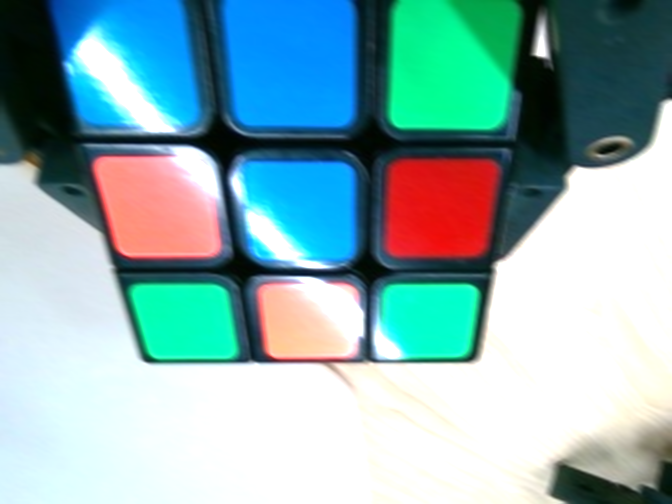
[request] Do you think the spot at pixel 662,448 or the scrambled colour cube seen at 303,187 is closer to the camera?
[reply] The scrambled colour cube seen at 303,187
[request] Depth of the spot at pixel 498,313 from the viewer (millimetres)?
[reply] ~235 mm
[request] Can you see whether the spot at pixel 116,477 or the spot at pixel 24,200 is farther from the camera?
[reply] The spot at pixel 24,200
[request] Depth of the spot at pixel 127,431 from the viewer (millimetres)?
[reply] ~127 mm
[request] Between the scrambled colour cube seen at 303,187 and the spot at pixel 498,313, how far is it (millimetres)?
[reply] ~195 mm
